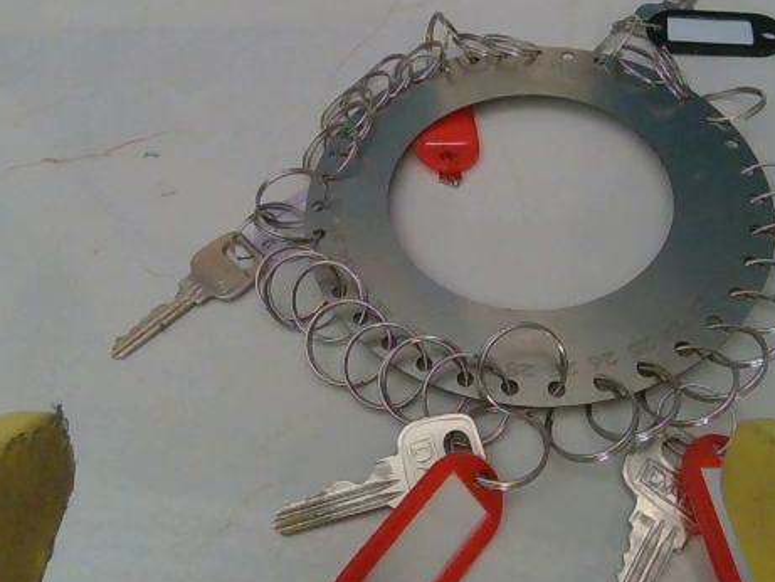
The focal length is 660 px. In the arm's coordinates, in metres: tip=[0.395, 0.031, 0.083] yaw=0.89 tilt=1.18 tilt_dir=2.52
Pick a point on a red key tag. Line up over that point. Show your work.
Red key tag: at (426, 547)
Spot straight below the gripper: (433, 563)
Gap right in the picture ≈ -0.001 m
Gap up in the picture ≈ 0.003 m
Picture right, in the arm's axes = (cos(yaw), sin(yaw)) = (cos(0.89), sin(0.89)) = (0.629, 0.777)
Picture up, in the arm's axes = (-sin(yaw), cos(yaw)) = (-0.777, 0.629)
Move = gap right * picture right + gap up * picture up = -0.001 * (0.629, 0.777) + 0.003 * (-0.777, 0.629) = (-0.003, 0.001) m
Goal = tip + move = (0.395, 0.031) + (-0.003, 0.001) = (0.392, 0.032) m
Distance to move = sqrt((-0.003)^2 + 0.001^2) = 0.003 m
Lined up before moving (within 0.02 m)? 0.003 < 0.02, so yes
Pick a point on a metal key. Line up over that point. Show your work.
Metal key: at (426, 439)
Spot straight below the gripper: (433, 563)
Gap right in the picture ≈ -0.001 m
Gap up in the picture ≈ 0.027 m
Picture right, in the arm's axes = (cos(yaw), sin(yaw)) = (cos(0.89), sin(0.89)) = (0.629, 0.777)
Picture up, in the arm's axes = (-sin(yaw), cos(yaw)) = (-0.777, 0.629)
Move = gap right * picture right + gap up * picture up = -0.001 * (0.629, 0.777) + 0.027 * (-0.777, 0.629) = (-0.022, 0.016) m
Goal = tip + move = (0.395, 0.031) + (-0.022, 0.016) = (0.373, 0.047) m
Distance to move = sqrt((-0.022)^2 + 0.016^2) = 0.027 m
Lined up before moving (within 0.02 m)? 0.027 >= 0.02, so no
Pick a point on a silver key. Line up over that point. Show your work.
Silver key: at (661, 522)
Spot straight below the gripper: (433, 563)
Gap right in the picture ≈ 0.051 m
Gap up in the picture ≈ 0.007 m
Picture right, in the arm's axes = (cos(yaw), sin(yaw)) = (cos(0.89), sin(0.89)) = (0.629, 0.777)
Picture up, in the arm's axes = (-sin(yaw), cos(yaw)) = (-0.777, 0.629)
Move = gap right * picture right + gap up * picture up = 0.051 * (0.629, 0.777) + 0.007 * (-0.777, 0.629) = (0.027, 0.044) m
Goal = tip + move = (0.395, 0.031) + (0.027, 0.044) = (0.422, 0.075) m
Distance to move = sqrt(0.027^2 + 0.044^2) = 0.052 m
Lined up before moving (within 0.02 m)? 0.052 >= 0.02, so no
